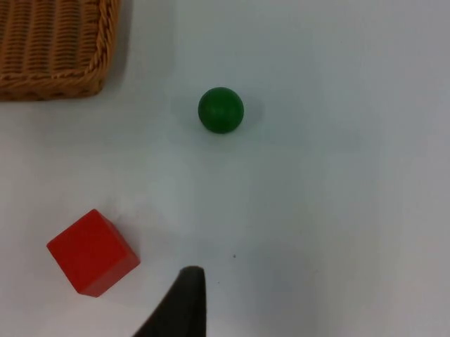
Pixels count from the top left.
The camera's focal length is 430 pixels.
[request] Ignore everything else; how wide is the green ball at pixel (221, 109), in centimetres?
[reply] 4.4cm
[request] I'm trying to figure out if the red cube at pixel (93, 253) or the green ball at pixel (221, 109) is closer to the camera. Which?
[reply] The red cube
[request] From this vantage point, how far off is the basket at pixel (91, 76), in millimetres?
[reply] 374mm
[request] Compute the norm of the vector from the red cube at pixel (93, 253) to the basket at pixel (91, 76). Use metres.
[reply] 0.152m
